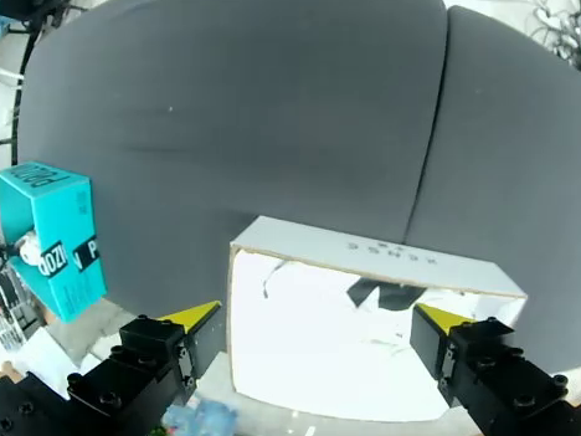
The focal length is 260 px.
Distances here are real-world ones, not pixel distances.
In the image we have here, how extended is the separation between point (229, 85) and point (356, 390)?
474 mm

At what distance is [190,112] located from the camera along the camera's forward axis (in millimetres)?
349

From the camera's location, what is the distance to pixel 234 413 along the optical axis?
5.762ft

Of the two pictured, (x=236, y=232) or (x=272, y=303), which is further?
(x=236, y=232)

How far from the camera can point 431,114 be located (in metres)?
0.283

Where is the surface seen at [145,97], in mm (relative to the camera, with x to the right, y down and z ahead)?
(-248, -196, 357)

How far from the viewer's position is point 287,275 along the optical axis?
281 millimetres

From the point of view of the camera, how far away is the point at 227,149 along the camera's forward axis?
353mm

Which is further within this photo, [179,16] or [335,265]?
[179,16]

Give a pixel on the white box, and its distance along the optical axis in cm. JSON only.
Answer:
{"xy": [381, 255], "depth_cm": 29.8}

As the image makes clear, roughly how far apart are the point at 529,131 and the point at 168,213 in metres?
0.586

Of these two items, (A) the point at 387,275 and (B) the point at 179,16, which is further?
(B) the point at 179,16

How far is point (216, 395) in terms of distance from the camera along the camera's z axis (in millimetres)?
1738

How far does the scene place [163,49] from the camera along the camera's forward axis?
32.8 centimetres

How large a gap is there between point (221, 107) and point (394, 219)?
285mm

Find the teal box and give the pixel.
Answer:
(46,244)

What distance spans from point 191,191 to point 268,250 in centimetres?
18.6

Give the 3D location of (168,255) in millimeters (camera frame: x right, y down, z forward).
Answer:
(-220, 67, 431)

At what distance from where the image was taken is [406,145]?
303mm
